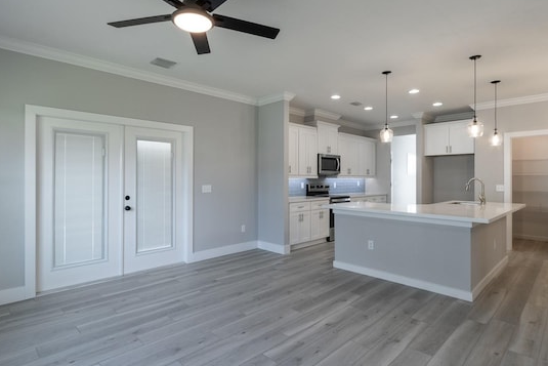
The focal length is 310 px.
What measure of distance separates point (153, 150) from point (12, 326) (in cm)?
250

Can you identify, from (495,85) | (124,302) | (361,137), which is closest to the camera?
(124,302)

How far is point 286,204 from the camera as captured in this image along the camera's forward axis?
5389 millimetres

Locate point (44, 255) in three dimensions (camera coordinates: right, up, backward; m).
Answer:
(-2.67, -0.84, -3.57)

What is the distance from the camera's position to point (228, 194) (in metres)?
5.33

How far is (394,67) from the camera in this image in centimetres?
395

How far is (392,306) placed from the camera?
330 cm

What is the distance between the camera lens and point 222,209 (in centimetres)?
525

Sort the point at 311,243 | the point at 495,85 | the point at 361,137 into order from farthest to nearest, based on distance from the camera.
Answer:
the point at 361,137
the point at 311,243
the point at 495,85

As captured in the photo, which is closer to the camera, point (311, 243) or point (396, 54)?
point (396, 54)

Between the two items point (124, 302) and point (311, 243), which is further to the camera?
point (311, 243)

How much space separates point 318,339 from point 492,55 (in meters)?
3.66

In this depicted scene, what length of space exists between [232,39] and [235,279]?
9.57 ft

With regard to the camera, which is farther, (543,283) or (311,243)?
(311,243)

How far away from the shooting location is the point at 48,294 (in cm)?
356

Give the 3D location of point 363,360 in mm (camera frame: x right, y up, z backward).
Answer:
(665, -1321, -2338)

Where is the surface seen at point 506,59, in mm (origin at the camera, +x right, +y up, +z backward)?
(2788, 1478, -3668)

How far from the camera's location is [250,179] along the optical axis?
18.6 feet

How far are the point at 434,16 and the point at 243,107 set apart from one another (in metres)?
3.44

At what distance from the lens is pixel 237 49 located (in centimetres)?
346

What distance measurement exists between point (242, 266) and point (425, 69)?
3.75 metres

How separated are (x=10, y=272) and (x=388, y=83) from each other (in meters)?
5.38

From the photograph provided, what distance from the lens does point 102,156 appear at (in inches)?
157
